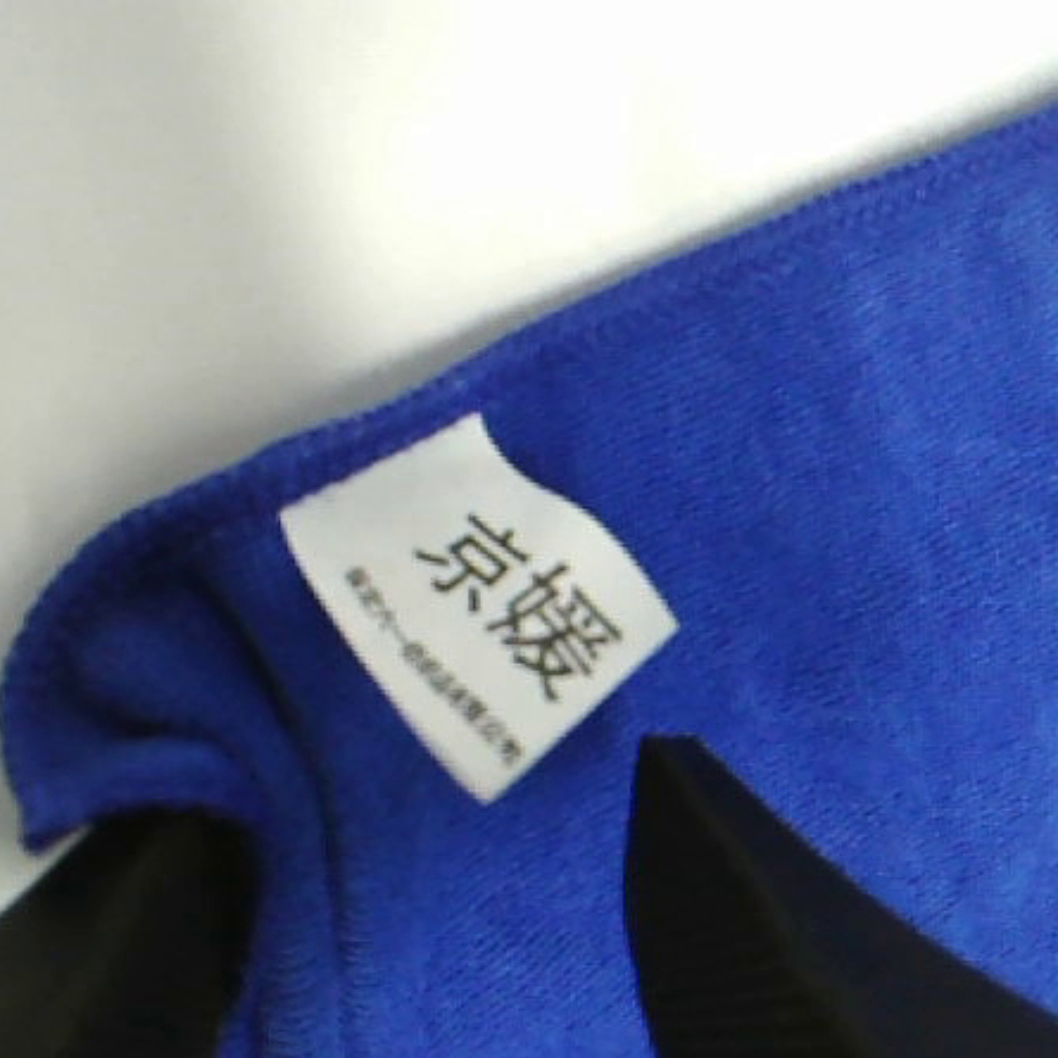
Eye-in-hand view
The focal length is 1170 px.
Query: narrower than 2 cm, the white tag seen at <495, 612>?
A) No
B) Yes
Result: A
Query: What is the depth value of the white tag seen at <495, 612>?
A) 16 cm
B) 11 cm
Result: B
Query: Looking at this photo, what's the depth of the royal-blue towel seen at <883, 426>?
A) 3 cm
B) 14 cm
C) 2 cm
D) 7 cm
Result: B
Query: Taking depth into account, what's the distance between the royal-blue towel seen at <883, 426> and the white tag seen at <495, 612>?
A) 6 cm
B) 10 cm
C) 3 cm
Result: A
